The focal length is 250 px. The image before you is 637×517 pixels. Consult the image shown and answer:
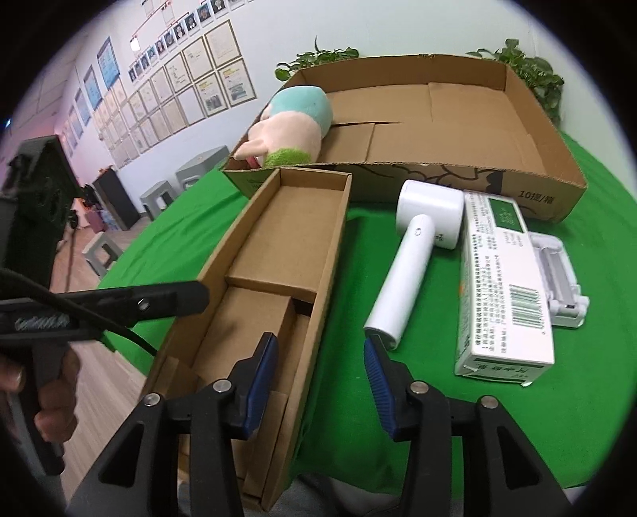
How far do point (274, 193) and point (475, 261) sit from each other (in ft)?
0.591

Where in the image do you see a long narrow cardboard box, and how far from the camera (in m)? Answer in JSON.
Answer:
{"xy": [275, 254], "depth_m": 0.173}

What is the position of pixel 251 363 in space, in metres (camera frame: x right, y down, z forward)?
(-0.028, 0.037, 0.092)

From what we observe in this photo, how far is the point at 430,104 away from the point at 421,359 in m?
0.380

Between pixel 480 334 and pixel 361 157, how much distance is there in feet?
0.847

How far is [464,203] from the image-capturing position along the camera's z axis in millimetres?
186

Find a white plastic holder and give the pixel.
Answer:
[557, 278]

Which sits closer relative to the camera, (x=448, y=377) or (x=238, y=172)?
(x=448, y=377)

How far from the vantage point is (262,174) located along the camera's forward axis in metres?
0.261

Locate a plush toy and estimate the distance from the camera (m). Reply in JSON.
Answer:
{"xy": [290, 127], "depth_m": 0.255}

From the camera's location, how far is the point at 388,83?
34.9 centimetres

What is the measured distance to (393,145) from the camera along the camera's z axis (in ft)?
0.924

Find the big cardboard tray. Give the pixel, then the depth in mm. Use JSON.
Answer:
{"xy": [457, 131], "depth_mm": 257}

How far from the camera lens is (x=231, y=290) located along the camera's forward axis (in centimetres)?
16.8

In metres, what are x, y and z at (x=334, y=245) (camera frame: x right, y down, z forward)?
(0.010, -0.018, 0.157)

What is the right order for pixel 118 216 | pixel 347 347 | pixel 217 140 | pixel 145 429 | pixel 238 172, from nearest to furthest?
pixel 145 429
pixel 347 347
pixel 238 172
pixel 217 140
pixel 118 216

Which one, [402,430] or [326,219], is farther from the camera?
[326,219]

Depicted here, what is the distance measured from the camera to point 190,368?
5.23 inches

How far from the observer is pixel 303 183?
0.222 m

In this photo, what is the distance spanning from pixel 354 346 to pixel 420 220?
0.108 m

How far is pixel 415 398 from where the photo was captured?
0.230ft

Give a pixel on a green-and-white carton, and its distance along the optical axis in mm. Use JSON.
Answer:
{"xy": [501, 294], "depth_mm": 121}
